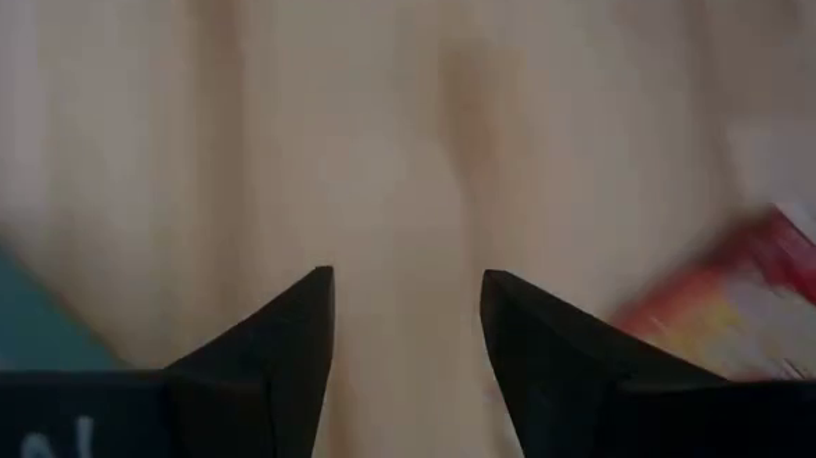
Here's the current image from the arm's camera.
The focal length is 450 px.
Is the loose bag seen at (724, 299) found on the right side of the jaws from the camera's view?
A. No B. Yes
B.
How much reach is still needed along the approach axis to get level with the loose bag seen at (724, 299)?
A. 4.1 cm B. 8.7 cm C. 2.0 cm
B.
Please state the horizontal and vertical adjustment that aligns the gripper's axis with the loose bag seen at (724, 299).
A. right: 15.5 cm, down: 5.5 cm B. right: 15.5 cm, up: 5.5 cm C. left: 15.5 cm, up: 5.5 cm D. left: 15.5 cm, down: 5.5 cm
A.
